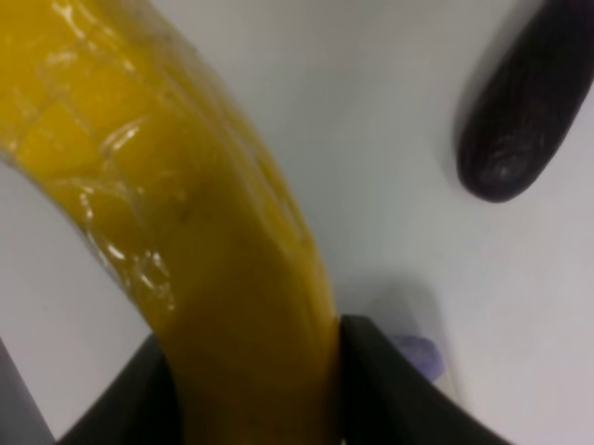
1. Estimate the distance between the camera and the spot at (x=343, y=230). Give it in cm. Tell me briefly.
It's roughly 30.8 cm from the lens.
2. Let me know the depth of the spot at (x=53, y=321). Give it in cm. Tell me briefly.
Roughly 32.5 cm.
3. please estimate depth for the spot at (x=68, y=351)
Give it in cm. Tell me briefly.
Around 32.6 cm.
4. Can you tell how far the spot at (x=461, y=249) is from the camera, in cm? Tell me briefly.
30.4 cm.
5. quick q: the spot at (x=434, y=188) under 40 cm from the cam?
yes
